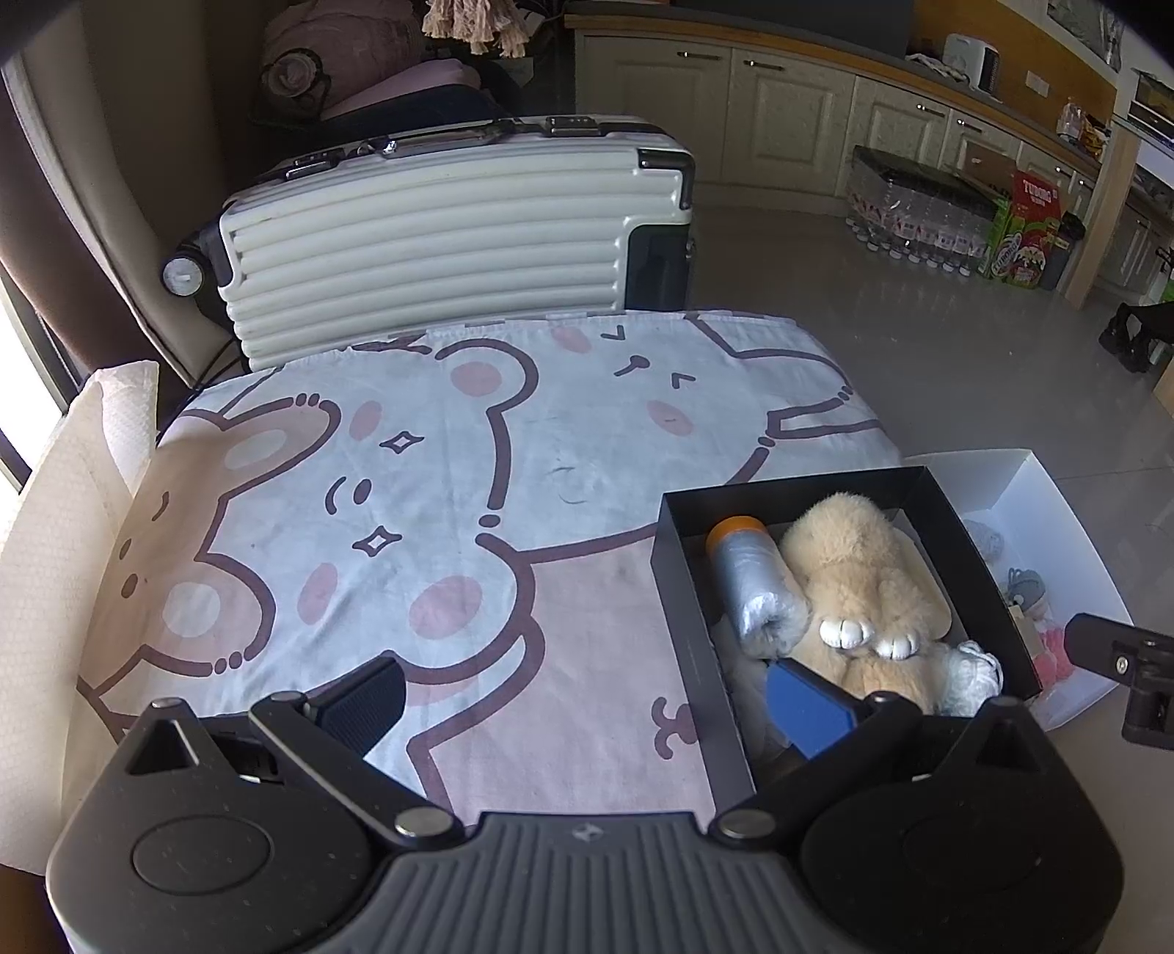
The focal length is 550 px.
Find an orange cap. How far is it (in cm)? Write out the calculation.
Location: (735, 528)
Endpoints: (706, 542), (758, 520)
Size in the image = √((758 - 706)² + (542 - 520)²) = 56 px
Actual size ≈ 3.6 cm
Depth = focal length × actual size / size in the image = 550 × 3.6 / 56 = 35.4 cm
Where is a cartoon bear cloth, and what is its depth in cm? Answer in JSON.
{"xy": [412, 470], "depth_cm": 41.6}
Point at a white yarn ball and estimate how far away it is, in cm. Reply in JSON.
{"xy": [973, 672], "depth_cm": 25.7}
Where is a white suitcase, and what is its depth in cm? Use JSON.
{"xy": [441, 235], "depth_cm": 44.9}
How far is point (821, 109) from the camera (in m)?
1.002
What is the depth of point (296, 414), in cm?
46.6
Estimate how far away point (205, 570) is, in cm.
36.2
